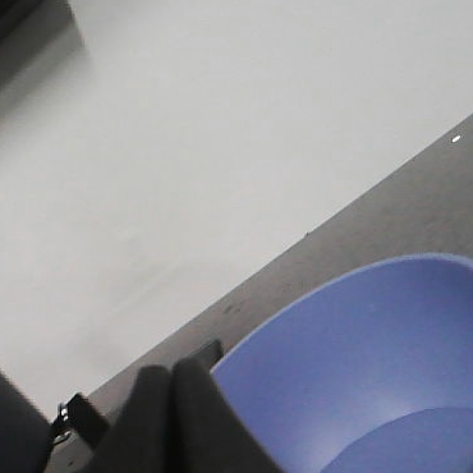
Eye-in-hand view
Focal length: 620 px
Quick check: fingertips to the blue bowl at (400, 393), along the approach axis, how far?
119 millimeters
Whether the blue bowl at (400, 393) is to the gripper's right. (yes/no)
yes
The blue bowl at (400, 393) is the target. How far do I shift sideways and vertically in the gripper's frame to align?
right: 94 millimeters and down: 79 millimeters
